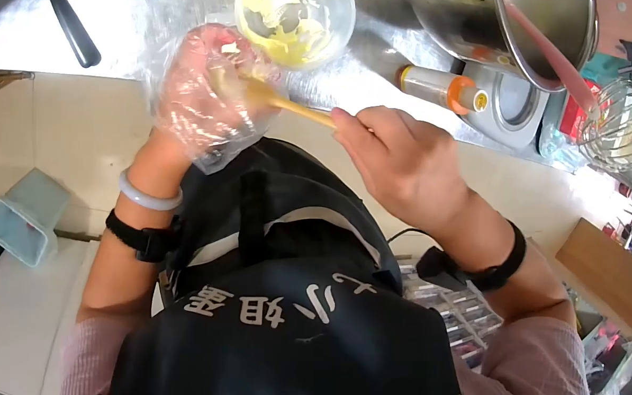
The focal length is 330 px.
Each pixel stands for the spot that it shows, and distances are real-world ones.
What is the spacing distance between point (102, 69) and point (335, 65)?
0.969 feet

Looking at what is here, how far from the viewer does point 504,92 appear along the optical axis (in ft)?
1.557

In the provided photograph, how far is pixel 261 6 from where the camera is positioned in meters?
0.328

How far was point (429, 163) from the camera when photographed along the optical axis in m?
0.216

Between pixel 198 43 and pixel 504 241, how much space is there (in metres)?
0.305

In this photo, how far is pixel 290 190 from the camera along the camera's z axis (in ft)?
1.381

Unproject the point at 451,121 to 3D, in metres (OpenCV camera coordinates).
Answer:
(0.231, -0.122, 0.507)

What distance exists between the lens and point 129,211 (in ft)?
0.887

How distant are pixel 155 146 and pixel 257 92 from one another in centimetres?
10.3

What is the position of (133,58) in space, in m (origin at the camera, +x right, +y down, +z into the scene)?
(-0.209, -0.157, 0.307)

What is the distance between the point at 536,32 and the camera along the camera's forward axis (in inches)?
10.85

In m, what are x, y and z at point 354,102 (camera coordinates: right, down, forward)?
(0.054, -0.127, 0.426)

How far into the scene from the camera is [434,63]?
0.446m

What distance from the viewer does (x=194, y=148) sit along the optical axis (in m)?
0.237

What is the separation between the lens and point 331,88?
409mm

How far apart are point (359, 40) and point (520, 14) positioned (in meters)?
0.219

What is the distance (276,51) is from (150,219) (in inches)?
8.61
